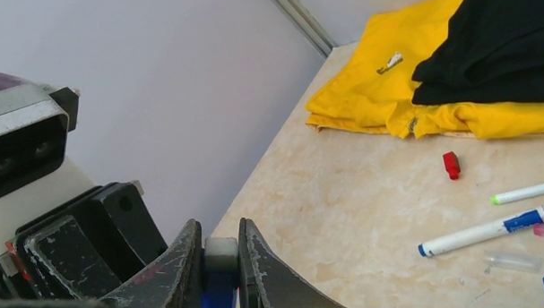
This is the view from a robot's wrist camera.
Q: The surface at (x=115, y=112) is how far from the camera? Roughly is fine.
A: Roughly 70 cm from the viewpoint.
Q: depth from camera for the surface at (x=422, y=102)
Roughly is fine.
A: Its depth is about 52 cm.
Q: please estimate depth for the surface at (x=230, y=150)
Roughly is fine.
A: Maybe 83 cm.
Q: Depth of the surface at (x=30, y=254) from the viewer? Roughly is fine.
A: Roughly 15 cm.
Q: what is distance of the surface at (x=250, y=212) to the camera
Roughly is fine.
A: Close to 71 cm.
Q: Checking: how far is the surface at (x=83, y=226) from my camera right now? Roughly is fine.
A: Roughly 17 cm from the viewpoint.
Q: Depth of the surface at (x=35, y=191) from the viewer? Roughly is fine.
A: I'd say 17 cm.
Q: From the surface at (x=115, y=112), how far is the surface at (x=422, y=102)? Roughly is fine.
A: Estimated: 52 cm.
